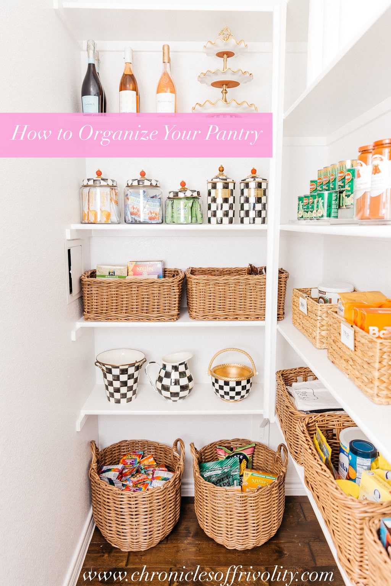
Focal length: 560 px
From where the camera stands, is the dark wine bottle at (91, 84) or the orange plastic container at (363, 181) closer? the orange plastic container
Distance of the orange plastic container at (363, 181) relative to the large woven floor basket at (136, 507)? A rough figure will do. approximately 1.4 meters
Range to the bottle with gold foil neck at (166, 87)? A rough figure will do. approximately 2.1 meters
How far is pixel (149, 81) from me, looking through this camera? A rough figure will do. approximately 2.2 meters
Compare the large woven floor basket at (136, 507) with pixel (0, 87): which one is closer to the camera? pixel (0, 87)
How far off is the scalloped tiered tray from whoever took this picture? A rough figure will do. approximately 2.0 meters
